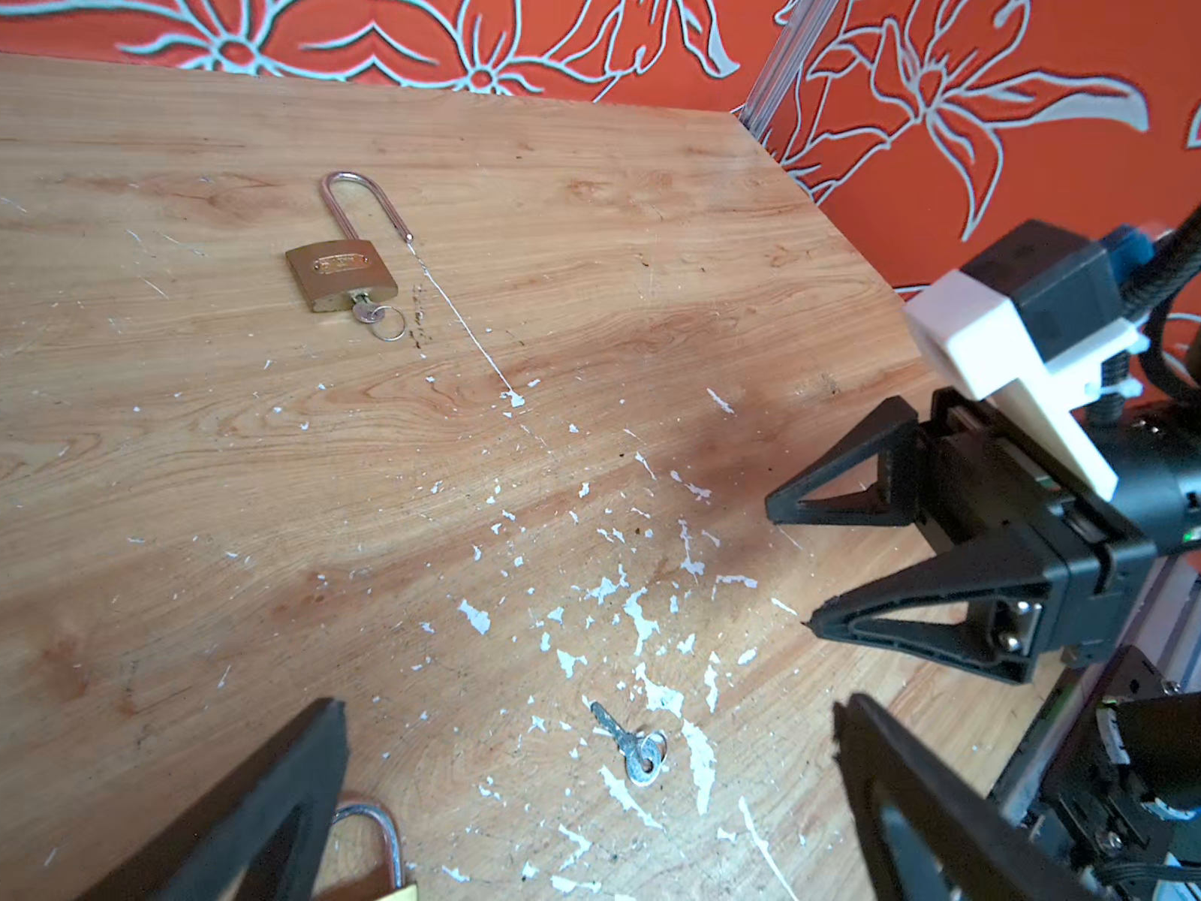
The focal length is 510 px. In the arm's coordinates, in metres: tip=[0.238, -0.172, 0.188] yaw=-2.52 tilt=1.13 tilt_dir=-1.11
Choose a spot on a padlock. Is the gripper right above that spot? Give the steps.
Padlock: pixel (339, 270)
Going straight down, the gripper lands at: (460, 791)
Gap right in the image ≈ -0.121 m
Gap up in the image ≈ 0.270 m
Image right, in the arm's axes = (cos(yaw), sin(yaw)) = (cos(-2.52), sin(-2.52)) = (-0.813, -0.582)
Image up, in the arm's axes = (-sin(yaw), cos(yaw)) = (0.582, -0.813)
Move = gap right × image right + gap up × image up = -0.121 × (-0.813, -0.582) + 0.270 × (0.582, -0.813) = (0.256, -0.149) m
New position = tip + move = (0.238, -0.172) + (0.256, -0.149) = (0.494, -0.321) m
Length of the move = √(0.256² + (-0.149)²) = 0.296 m
Lined up (within 0.02 m)? 0.296 ≥ 0.02, so no
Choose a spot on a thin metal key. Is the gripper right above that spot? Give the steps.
Thin metal key: pixel (645, 752)
Going straight down, the gripper lands at: (460, 791)
Gap right in the image ≈ 0.093 m
Gap up in the image ≈ 0.016 m
Image right, in the arm's axes = (cos(yaw), sin(yaw)) = (cos(-2.52), sin(-2.52)) = (-0.813, -0.582)
Image up, in the arm's axes = (-sin(yaw), cos(yaw)) = (0.582, -0.813)
Move = gap right × image right + gap up × image up = 0.093 × (-0.813, -0.582) + 0.016 × (0.582, -0.813) = (-0.066, -0.067) m
New position = tip + move = (0.238, -0.172) + (-0.066, -0.067) = (0.172, -0.239) m
Length of the move = √((-0.066)² + (-0.067)²) = 0.094 m
Lined up (within 0.02 m)? 0.094 ≥ 0.02, so no
